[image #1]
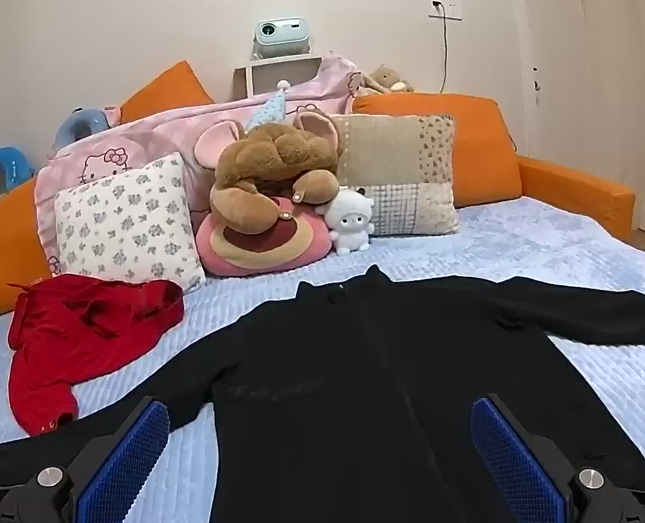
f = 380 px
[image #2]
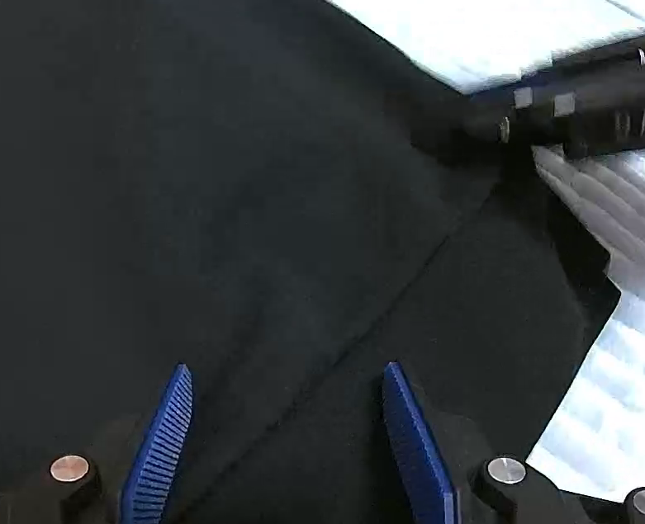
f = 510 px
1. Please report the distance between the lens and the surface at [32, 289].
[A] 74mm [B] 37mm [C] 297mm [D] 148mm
D
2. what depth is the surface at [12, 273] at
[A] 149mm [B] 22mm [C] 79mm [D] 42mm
A
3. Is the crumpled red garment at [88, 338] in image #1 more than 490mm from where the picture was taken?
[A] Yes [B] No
A
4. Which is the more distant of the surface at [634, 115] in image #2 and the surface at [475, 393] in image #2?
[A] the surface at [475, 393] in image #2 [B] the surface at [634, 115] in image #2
A
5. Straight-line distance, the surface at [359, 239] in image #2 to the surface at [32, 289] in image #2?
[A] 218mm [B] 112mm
B
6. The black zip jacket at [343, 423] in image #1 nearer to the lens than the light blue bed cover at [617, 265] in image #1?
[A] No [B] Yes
B
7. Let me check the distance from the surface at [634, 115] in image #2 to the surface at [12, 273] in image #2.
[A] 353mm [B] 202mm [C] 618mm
B
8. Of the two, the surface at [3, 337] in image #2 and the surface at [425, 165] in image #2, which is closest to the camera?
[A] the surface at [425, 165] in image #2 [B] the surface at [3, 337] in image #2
B
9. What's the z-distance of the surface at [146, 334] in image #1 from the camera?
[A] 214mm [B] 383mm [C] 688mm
C
